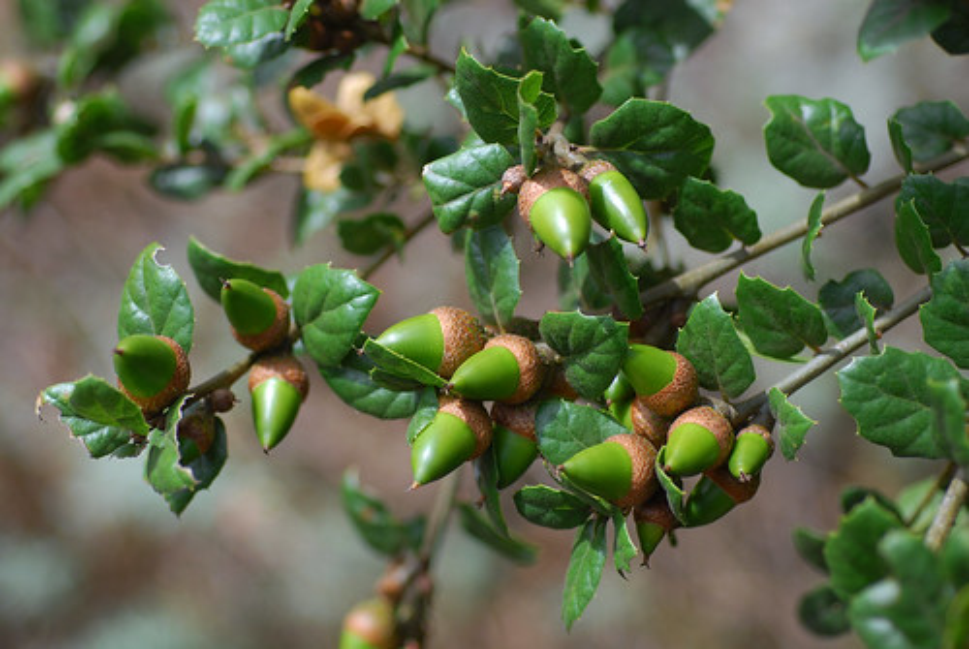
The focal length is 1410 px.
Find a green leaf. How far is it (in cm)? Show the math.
Position in the image: (654, 146)
Edges: (592, 126), (708, 161)
Span in pixels = sqrt((708 - 592)^2 + (161 - 126)^2) = 121 px
Real span: about 2.3 cm
Distance from the camera = focal length * real span / span in pixels = 1410 * 2.3 / 121 = 26.8 cm
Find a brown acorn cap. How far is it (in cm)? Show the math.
Position in the image: (173, 382)
Edges: (146, 413), (185, 353)
Span in pixels = sqrt((185 - 146)^2 + (413 - 353)^2) = 72 px
Real span: about 1.3 cm
Distance from the camera = focal length * real span / span in pixels = 1410 * 1.3 / 72 = 25.5 cm
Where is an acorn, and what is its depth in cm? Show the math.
Position in the image: (437, 338)
Edges: (376, 341), (485, 338)
Span in pixels = sqrt((485 - 376)^2 + (341 - 338)^2) = 109 px
Real span: about 2.0 cm
Distance from the camera = focal length * real span / span in pixels = 1410 * 2.0 / 109 = 25.9 cm
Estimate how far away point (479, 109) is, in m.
0.258
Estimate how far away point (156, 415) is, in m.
0.266
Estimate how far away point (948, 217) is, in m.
0.271
